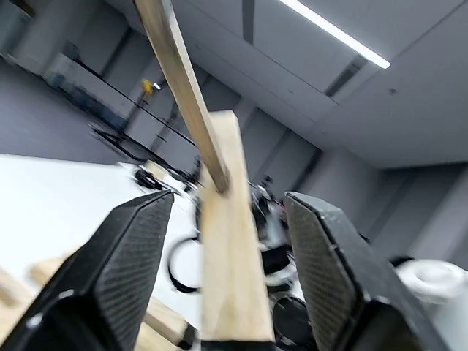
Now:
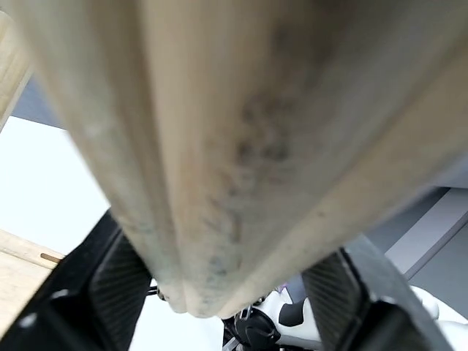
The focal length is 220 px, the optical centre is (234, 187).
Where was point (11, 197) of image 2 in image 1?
[81, 238]
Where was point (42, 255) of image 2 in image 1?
hidden
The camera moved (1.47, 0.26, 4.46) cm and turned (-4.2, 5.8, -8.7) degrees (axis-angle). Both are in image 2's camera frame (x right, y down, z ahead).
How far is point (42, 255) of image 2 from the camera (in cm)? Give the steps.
Same point in image 1: hidden, so can't triangulate
Depth ~ 30.6 cm
